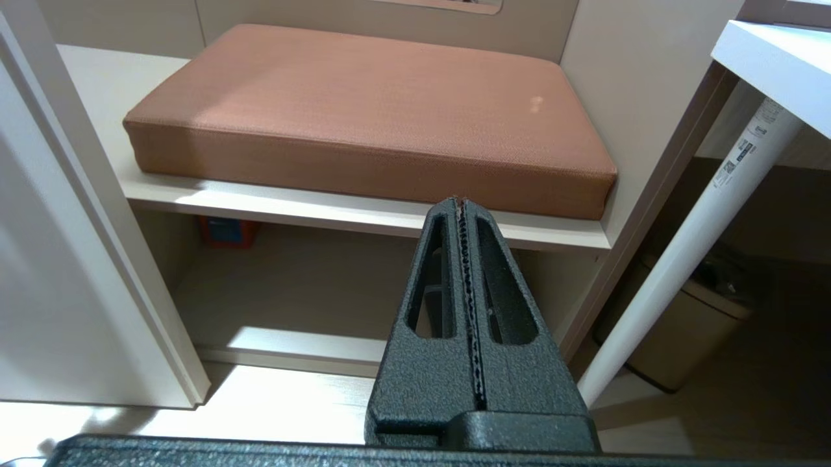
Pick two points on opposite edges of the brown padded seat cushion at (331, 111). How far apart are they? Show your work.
True size ~ 66.1 cm
Endpoints: (150, 92), (600, 141)
Size in the image = sqrt((600 - 150)**2 + (141 - 92)**2) = 453 px
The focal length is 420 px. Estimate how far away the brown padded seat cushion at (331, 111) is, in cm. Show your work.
Depth = focal length * true size / size in the image = 420 * 66.1 / 453 = 61.3 cm
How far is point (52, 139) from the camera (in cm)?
41.1
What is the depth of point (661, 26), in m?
0.506
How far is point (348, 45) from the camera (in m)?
0.803
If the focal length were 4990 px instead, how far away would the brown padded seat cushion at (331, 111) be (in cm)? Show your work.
Depth = focal length * true size / size in the image = 4990 * 66.1 / 453 = 728.1 cm
